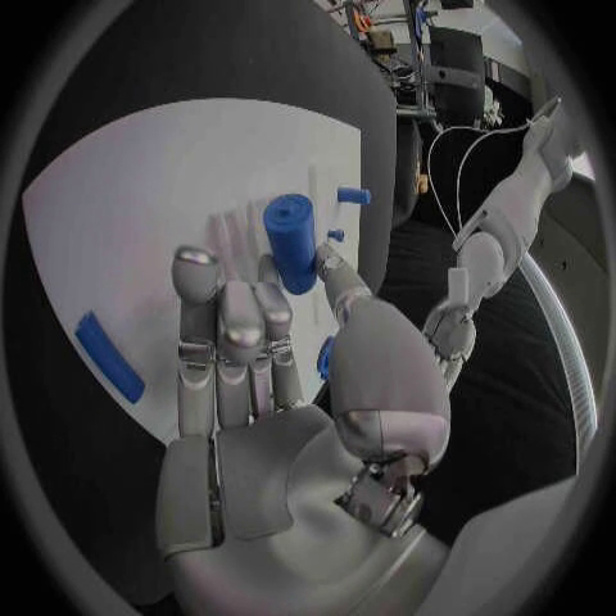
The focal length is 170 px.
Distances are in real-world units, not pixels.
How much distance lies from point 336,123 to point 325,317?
0.767 feet

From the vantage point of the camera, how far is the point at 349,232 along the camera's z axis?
0.279 metres

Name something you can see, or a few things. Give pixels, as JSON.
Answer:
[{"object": "long blue bar", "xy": [108, 357]}]

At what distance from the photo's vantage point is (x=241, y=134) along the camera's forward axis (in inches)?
3.85

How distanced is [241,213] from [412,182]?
4.891ft

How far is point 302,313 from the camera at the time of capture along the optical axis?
227 mm

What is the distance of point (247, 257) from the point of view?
137 mm

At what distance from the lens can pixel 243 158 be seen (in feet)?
0.348

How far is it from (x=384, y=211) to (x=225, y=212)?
0.510m

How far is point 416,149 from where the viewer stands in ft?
3.105

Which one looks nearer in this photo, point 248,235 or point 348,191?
point 248,235

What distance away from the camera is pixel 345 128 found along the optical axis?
19.5 cm

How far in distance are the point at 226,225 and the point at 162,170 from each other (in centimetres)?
5.5

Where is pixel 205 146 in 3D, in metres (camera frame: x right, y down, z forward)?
(-0.063, -0.083, 0.083)

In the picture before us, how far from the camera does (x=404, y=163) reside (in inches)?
38.77

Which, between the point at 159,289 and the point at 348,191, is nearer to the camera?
the point at 159,289

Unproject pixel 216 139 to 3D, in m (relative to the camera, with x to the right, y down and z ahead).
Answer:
(-0.058, -0.090, 0.086)

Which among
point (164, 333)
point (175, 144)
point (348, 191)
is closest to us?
point (175, 144)
